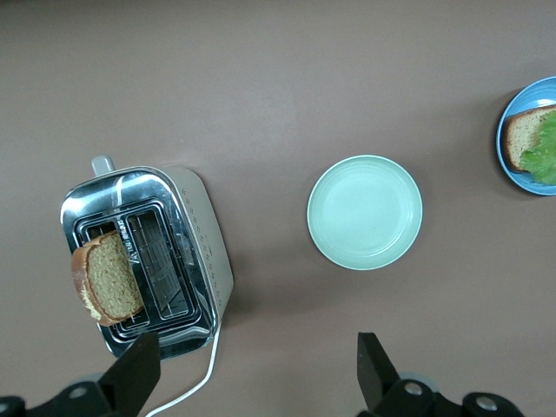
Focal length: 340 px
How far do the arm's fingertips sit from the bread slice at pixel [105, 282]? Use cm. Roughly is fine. 30 centimetres
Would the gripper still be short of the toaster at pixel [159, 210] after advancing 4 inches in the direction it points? yes
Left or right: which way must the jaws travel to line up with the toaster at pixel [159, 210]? left
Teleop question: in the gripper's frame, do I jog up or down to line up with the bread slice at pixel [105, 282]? down
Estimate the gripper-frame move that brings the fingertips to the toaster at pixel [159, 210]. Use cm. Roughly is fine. left by 14 centimetres / up by 4 centimetres / forward by 25 centimetres
